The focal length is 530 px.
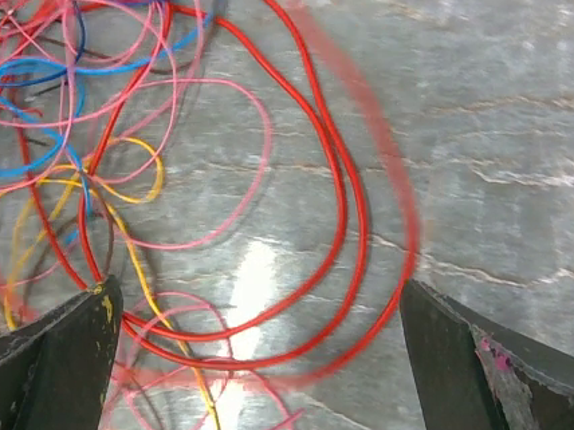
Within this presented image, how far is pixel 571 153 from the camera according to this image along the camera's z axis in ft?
0.668

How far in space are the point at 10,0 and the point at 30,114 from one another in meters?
0.075

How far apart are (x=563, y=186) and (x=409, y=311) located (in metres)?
0.100

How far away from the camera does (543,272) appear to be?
7.83 inches

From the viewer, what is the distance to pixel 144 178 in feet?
0.826

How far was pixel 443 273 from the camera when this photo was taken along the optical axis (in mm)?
208

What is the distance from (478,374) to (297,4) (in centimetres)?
19.9

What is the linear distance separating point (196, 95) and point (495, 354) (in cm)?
19.7

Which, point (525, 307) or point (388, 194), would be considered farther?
point (388, 194)

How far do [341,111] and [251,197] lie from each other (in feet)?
0.179

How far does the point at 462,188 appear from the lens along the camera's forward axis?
21.2 cm

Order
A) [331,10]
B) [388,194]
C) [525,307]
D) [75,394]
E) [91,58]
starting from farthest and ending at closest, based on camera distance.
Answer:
1. [91,58]
2. [331,10]
3. [388,194]
4. [525,307]
5. [75,394]

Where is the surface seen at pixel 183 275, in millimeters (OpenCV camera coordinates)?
(-47, 28, 237)

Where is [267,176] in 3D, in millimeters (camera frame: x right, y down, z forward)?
(-9, -17, 235)

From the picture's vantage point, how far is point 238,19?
0.831 ft

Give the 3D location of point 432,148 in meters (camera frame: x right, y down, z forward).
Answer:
(0.060, -0.028, 0.218)

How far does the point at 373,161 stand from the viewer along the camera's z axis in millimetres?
224

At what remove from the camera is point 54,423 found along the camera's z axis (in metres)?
0.100

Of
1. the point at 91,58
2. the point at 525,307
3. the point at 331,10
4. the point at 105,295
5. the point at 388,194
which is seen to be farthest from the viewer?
the point at 91,58

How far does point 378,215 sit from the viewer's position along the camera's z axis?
0.719 ft

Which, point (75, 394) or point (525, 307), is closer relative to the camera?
point (75, 394)

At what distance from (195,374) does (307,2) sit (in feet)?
0.581
